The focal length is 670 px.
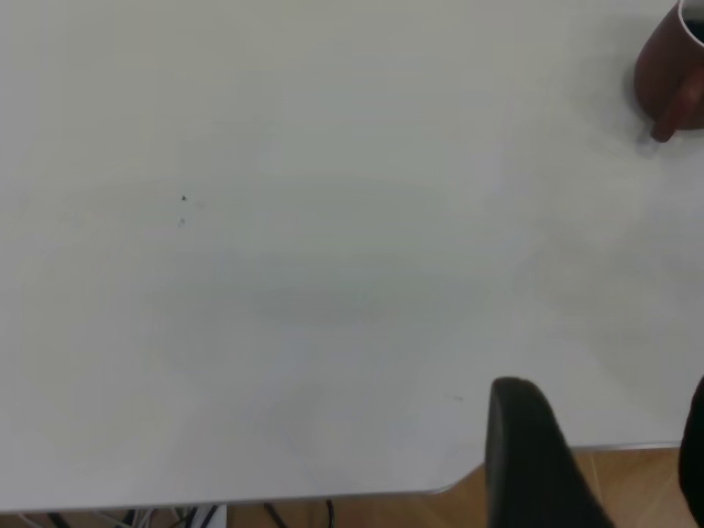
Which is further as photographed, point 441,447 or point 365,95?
point 365,95

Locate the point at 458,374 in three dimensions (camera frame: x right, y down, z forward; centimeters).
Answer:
(7.2, 7.5, 48.9)

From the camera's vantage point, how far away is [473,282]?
0.520 metres

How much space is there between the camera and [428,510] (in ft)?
4.466

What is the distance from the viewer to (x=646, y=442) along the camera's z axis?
47.2 centimetres

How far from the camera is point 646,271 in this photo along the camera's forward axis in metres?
0.526

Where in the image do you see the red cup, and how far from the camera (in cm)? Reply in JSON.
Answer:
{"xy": [673, 70], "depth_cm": 53.1}

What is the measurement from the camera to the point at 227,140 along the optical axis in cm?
56.9

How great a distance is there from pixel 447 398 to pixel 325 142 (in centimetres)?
23.8

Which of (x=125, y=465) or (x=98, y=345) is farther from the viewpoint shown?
(x=98, y=345)

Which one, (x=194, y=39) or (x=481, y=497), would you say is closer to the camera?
(x=194, y=39)

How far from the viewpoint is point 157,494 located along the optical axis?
0.452m

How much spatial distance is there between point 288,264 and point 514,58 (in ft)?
0.932

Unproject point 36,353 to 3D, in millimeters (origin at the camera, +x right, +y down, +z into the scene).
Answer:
(-232, 59, 490)

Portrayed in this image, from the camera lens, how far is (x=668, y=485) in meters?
1.457

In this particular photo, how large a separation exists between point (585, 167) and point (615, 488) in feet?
3.625

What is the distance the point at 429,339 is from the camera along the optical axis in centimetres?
50.0

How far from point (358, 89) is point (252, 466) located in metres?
0.331
